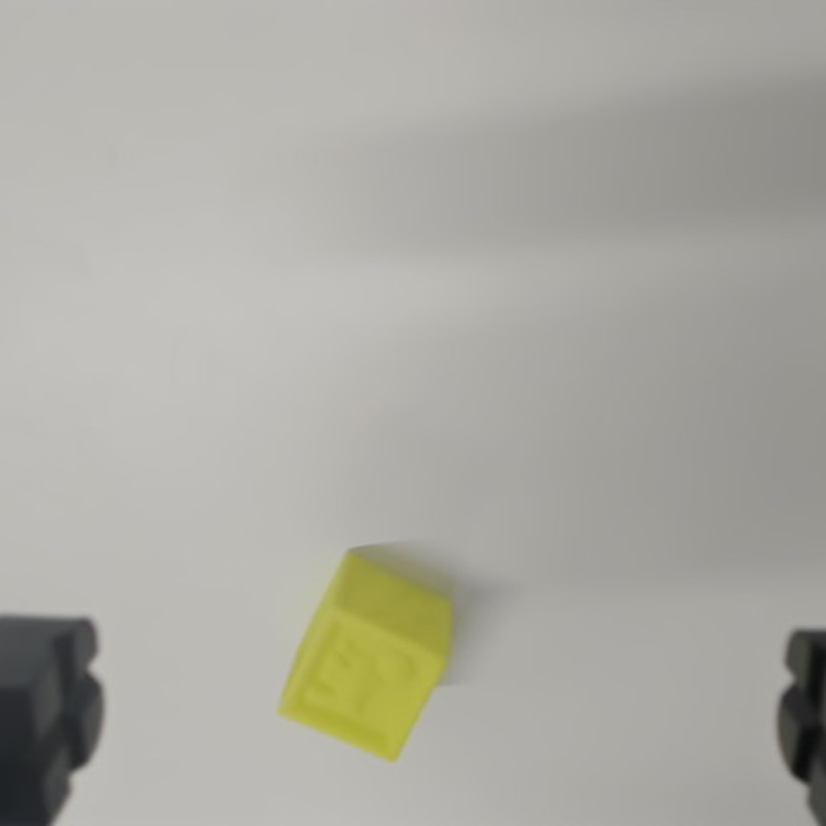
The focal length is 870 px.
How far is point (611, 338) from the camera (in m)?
0.375
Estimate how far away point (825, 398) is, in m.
0.380
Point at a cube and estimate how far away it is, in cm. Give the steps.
Position in the image: (372, 658)
Edge pixels: (334, 736), (409, 580)
Apparent size = sqrt((409 - 334)**2 + (736 - 580)**2) = 173 px
Actual size ~ 7.2 cm
Distance from the camera = focal length * actual size / apparent size = 870 * 7.2 / 173 = 36.2 cm
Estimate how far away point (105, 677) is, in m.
0.415
